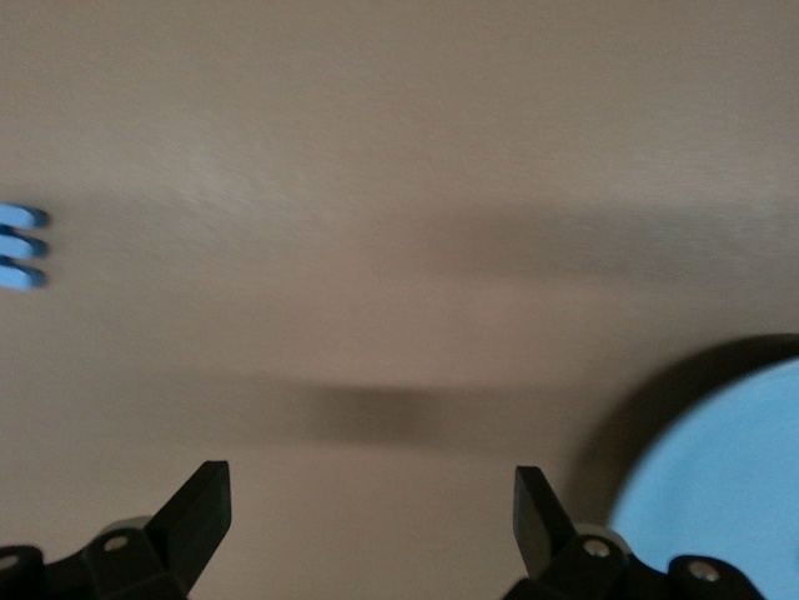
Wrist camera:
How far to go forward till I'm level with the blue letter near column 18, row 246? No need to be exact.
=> 5 cm.
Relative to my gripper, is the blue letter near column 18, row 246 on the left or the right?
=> Left.
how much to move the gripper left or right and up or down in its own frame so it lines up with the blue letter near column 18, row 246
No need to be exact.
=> 16 cm left, then 8 cm up.
